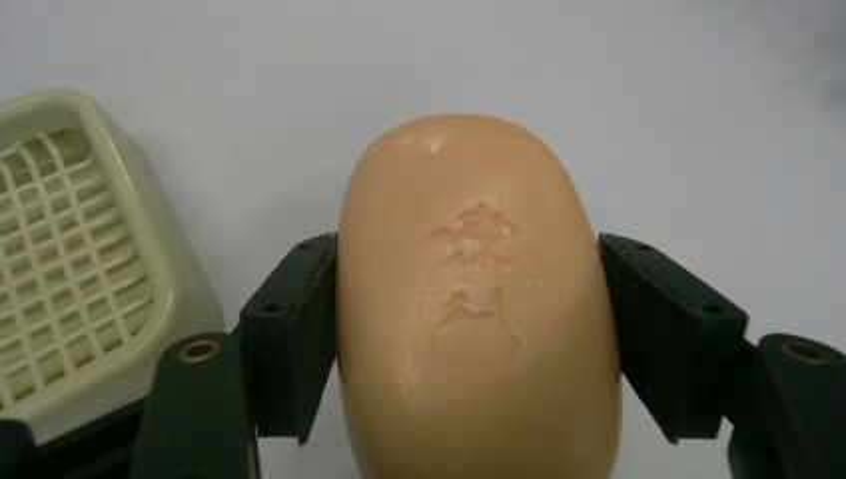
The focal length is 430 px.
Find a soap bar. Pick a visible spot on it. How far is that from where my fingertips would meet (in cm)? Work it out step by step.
Where the fingertips would meet: at (460, 268), depth ≈ 11.4 cm
Soap bar: at (479, 362), depth ≈ 7.1 cm
Forward = object depth - fingertip depth = 7.1 - 11.4 = -4.3 cm
Right of the fingertips ≈ 0.0 cm
Down from the fingertips ≈ 1.3 cm
Total distance = √(forward² + right² + down²) = √((-4.3)² + 0.0² + 1.3²) = 4.5 cm
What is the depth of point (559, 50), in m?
0.232
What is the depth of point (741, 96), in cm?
22.2
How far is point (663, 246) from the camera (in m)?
0.181
